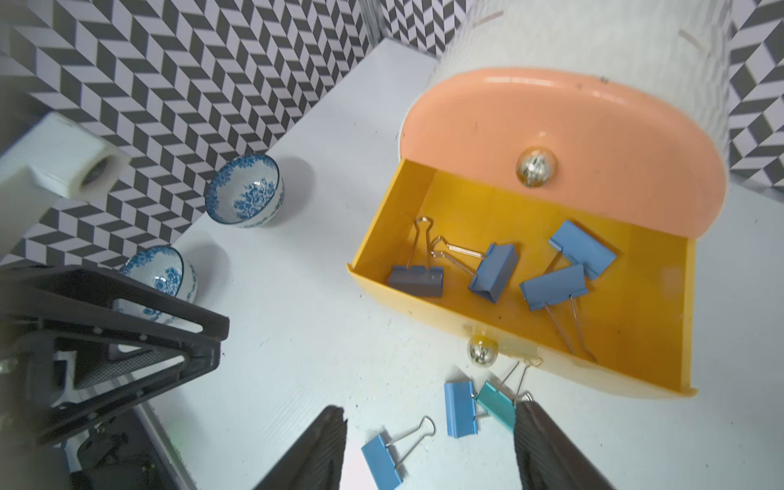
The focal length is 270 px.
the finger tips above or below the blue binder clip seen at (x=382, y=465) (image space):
above
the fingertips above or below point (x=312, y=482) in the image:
above
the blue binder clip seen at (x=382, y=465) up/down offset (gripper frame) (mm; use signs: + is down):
237
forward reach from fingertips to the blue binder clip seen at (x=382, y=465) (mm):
108
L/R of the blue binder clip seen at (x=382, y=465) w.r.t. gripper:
left
